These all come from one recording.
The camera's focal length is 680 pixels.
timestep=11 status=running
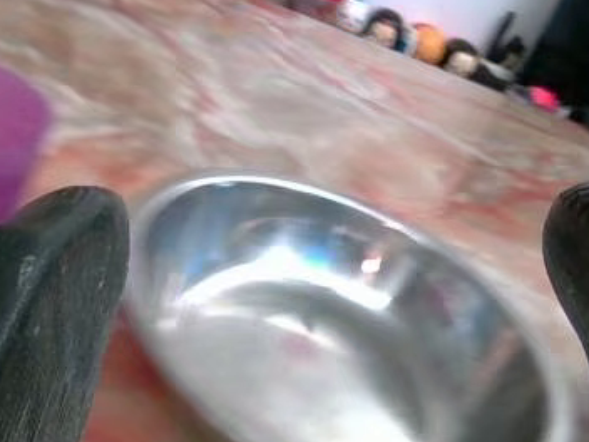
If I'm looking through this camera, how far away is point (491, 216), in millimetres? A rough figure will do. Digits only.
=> 521
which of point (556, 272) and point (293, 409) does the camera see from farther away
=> point (293, 409)
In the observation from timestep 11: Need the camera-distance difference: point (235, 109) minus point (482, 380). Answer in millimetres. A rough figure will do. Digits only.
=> 230
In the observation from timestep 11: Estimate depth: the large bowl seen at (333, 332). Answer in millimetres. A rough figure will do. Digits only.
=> 304
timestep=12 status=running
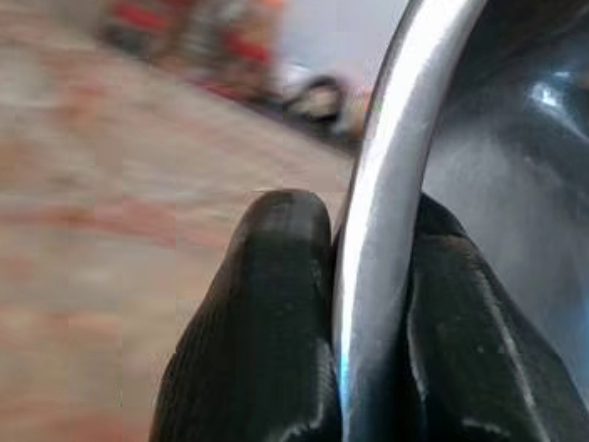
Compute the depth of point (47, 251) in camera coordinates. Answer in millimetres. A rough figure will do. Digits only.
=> 420
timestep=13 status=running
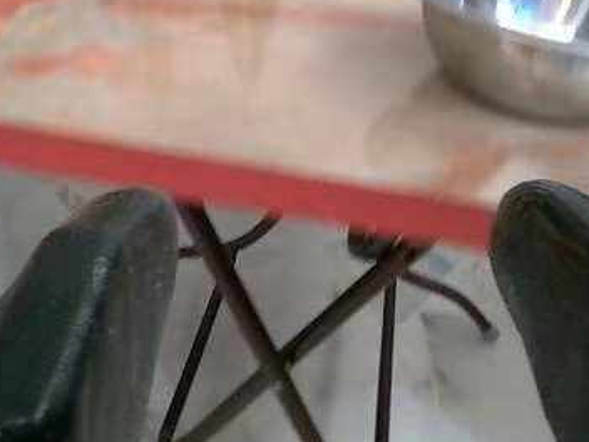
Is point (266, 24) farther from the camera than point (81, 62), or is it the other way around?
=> point (266, 24)
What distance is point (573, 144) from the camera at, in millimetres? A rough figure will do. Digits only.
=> 252
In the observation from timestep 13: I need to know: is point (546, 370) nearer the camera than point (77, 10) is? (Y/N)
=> Y
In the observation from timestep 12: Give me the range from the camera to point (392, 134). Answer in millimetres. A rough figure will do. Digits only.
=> 71
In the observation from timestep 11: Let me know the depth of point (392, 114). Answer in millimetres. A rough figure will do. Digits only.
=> 662
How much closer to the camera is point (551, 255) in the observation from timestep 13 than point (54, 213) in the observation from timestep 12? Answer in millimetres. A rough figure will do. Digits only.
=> 377
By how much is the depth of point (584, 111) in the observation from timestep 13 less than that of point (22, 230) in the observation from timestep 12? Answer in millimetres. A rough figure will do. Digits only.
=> 181
